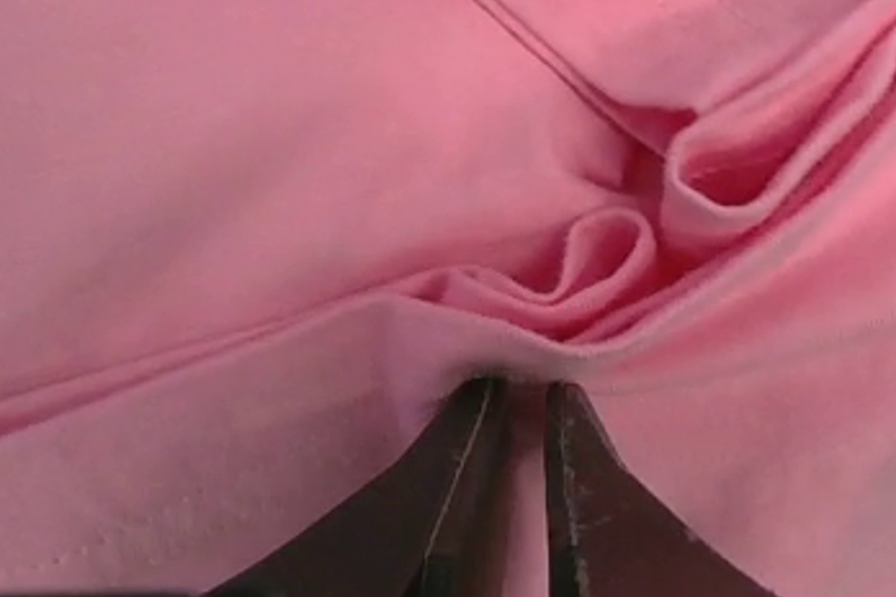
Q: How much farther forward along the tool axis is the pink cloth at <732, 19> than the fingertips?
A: 0.038 m
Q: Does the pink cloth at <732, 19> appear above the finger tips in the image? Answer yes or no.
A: Yes
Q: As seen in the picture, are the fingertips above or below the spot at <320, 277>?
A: Below
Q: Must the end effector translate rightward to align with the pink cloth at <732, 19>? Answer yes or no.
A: Yes
